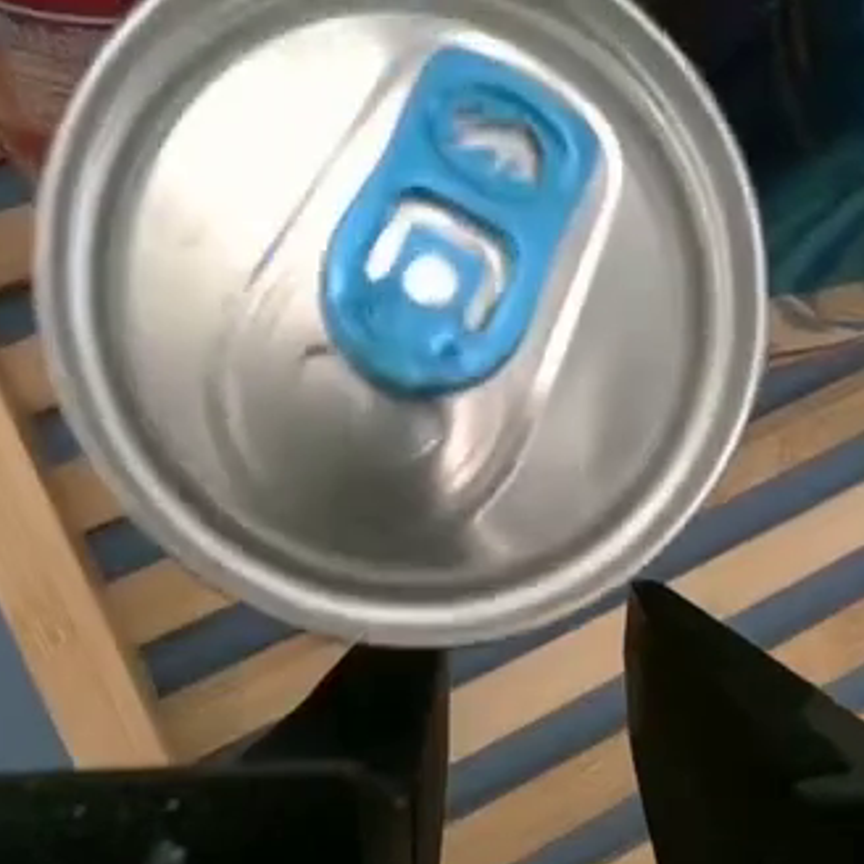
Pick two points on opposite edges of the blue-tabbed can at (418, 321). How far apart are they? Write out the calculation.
Actual size ≈ 5.5 cm
Edges: (40, 321), (767, 321)
Size in the image = 767 − 40 = 727 px
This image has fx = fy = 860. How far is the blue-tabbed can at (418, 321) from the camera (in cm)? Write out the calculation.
Distance = focal length × actual size ÷ size in the image = 860 × 5.5 ÷ 727 = 6.5 cm
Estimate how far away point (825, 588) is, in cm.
21.6
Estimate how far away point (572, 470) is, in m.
0.066
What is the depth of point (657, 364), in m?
0.067
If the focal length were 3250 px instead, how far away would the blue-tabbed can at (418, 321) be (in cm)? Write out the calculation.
Distance = focal length × actual size ÷ size in the image = 3250 × 5.5 ÷ 727 = 24.6 cm
